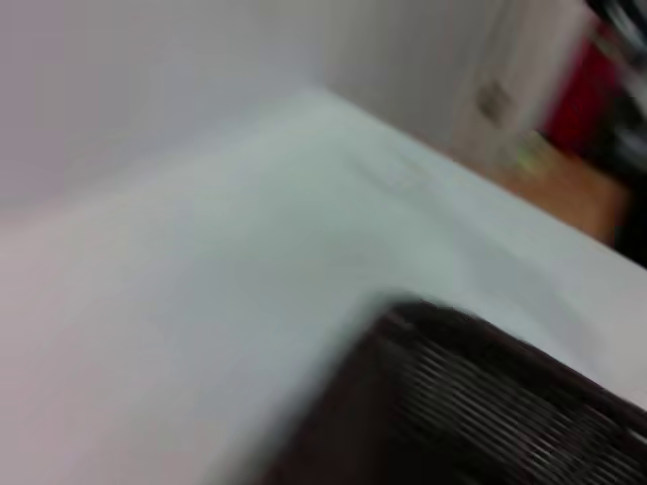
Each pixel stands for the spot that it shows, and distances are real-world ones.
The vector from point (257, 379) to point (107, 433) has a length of 10.7 cm.
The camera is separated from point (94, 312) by 45.7 cm.
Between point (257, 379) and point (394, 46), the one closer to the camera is point (257, 379).
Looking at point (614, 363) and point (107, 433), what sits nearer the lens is point (107, 433).
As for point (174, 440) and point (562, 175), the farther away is point (562, 175).
